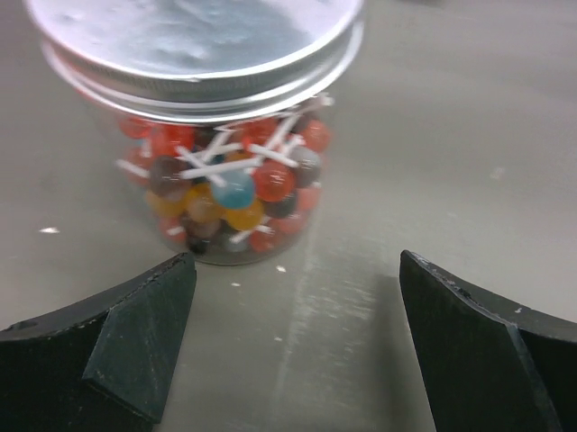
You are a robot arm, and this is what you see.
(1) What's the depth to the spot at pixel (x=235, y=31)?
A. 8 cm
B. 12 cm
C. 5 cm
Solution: A. 8 cm
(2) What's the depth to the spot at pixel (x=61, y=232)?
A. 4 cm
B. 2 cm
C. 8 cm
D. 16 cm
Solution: D. 16 cm
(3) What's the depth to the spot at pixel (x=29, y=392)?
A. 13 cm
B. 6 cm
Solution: B. 6 cm
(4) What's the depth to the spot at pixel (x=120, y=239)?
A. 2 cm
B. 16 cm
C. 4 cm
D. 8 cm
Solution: B. 16 cm
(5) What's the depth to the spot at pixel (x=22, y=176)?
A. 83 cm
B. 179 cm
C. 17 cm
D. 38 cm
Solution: C. 17 cm
